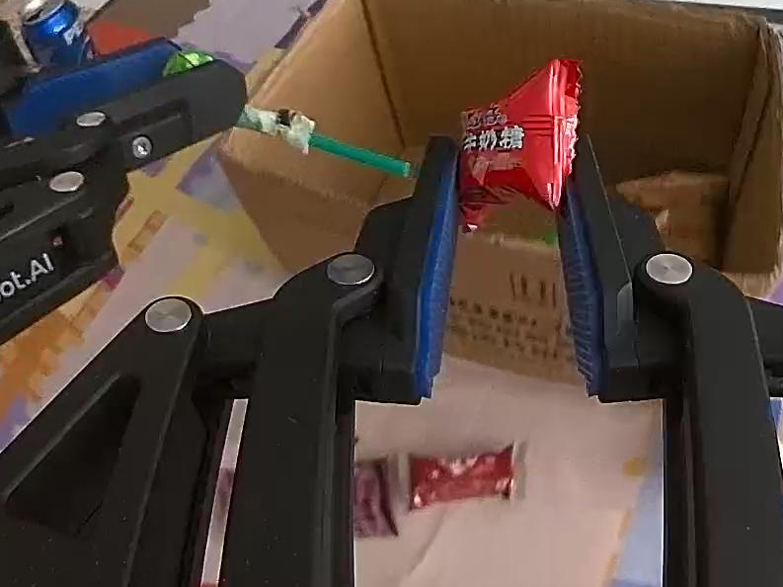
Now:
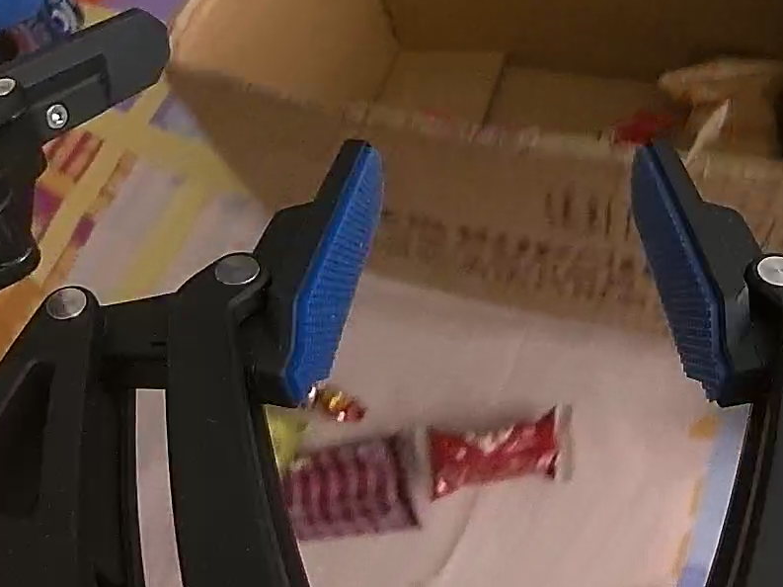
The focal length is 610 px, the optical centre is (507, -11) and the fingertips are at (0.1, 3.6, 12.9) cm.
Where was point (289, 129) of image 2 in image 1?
[314, 208]
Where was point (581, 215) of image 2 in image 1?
[535, 292]
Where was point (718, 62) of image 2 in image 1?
[668, 175]
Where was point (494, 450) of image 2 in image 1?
[461, 473]
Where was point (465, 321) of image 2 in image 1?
[445, 372]
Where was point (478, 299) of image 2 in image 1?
[456, 355]
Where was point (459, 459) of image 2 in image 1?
[433, 478]
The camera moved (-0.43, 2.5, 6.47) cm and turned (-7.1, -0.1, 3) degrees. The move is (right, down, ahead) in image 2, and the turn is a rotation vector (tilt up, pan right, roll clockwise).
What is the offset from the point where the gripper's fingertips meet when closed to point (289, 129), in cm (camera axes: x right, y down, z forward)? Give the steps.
Match in image 1: (314, 208)
Lens distortion: too large to triangulate
Depth ≈ 17.2 cm
Right of the camera ≈ -6.5 cm
Down from the camera ≈ 4.2 cm
Offset = (right, down, depth) - fingertips = (-6.5, 4.2, 17.2) - (0.1, 3.6, 12.9) = (-6.6, 0.6, 4.3) cm
Between the fingers? no
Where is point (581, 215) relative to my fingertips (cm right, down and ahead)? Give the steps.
Match in image 1: (535, 292)
Lens distortion: significant, but it mostly cancels in the depth
Without the rotation = (535, 292) rotated by (7.1, 0.1, -3) degrees = (548, 201)
Disparity in x = 548 - 581 = -33 px
Pixels from centre = 548 - 507 = 41 px
Depth = (focal length * move right - pixels from centre * move ahead) / disparity = (610 * (-0.43) - 41 * 6.47) / (-33) = (-262.3 - 265.27) / (-33) = -527.57 / (-33) = 16.0 cm
Right of the camera ≈ 2.1 cm
Down from the camera ≈ 6.3 cm
Offset = (right, down, depth) - fingertips = (2.1, 6.3, 16.0) - (0.1, 3.6, 12.9) = (2.0, 2.7, 3.1) cm
Between the fingers? no
